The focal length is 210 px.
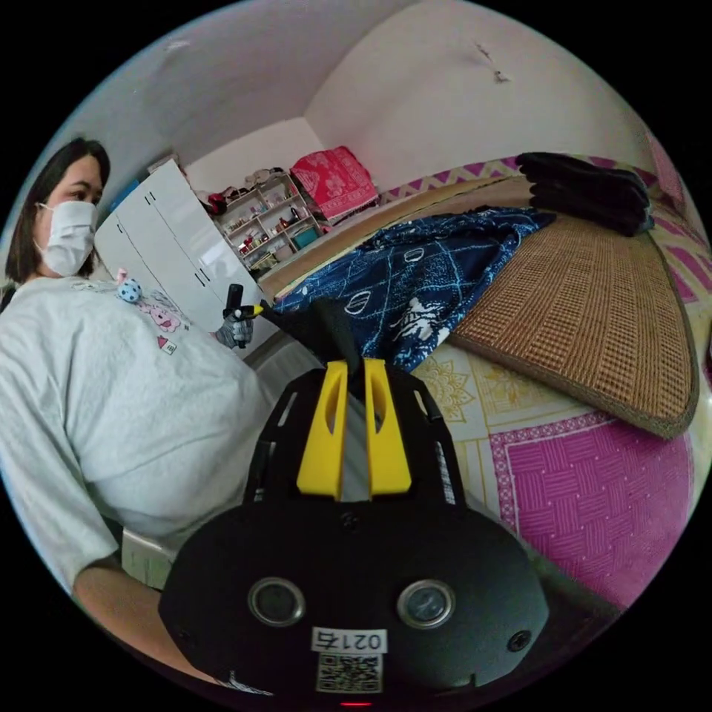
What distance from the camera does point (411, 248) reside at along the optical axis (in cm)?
57.2

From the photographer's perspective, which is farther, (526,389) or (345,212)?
(345,212)

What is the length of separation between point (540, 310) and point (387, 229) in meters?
0.90

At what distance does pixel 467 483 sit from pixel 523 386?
4.57 inches

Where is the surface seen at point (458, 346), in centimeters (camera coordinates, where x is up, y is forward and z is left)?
(2.1, 25.9, -13.5)

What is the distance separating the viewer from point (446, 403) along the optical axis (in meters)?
0.22

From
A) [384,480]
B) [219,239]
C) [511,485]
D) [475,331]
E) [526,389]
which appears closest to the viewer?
[384,480]

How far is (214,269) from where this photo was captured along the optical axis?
234.3 centimetres

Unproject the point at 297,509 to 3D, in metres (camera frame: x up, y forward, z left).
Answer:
(-0.040, 0.047, 0.016)

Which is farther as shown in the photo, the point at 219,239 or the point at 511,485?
the point at 219,239

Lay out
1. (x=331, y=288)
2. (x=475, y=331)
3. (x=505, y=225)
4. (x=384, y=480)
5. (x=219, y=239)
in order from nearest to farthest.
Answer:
(x=384, y=480)
(x=475, y=331)
(x=505, y=225)
(x=331, y=288)
(x=219, y=239)

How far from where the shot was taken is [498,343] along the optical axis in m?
0.22

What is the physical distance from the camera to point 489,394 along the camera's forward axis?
0.20 m

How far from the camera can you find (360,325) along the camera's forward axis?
0.40 meters

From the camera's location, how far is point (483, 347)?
0.23 metres

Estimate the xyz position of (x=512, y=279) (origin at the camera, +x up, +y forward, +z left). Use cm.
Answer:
(14.8, 29.5, -27.7)

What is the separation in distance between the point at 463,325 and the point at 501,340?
0.07 meters

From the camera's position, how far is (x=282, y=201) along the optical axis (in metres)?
2.82

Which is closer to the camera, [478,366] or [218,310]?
[478,366]

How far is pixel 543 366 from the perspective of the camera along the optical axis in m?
0.17

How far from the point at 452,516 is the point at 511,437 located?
0.532ft

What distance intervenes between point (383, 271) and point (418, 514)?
586 mm

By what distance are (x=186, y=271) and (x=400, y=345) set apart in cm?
320.9
